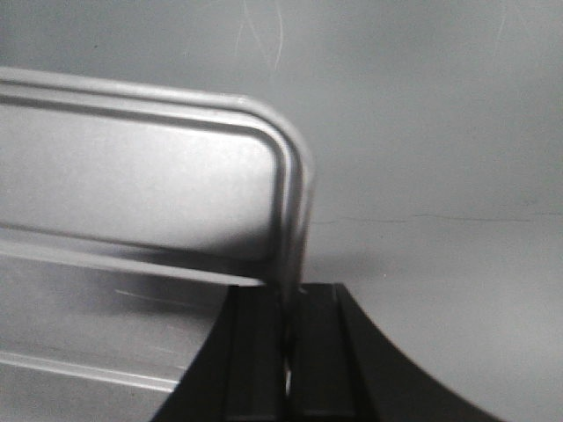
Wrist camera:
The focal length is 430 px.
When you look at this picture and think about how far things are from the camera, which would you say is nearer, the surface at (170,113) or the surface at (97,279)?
The surface at (170,113)
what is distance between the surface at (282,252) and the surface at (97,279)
2.4 in
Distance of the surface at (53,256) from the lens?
5.1 in
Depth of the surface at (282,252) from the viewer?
4.7 in
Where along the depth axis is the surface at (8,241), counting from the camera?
5.1 in
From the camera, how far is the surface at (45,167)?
4.8 in
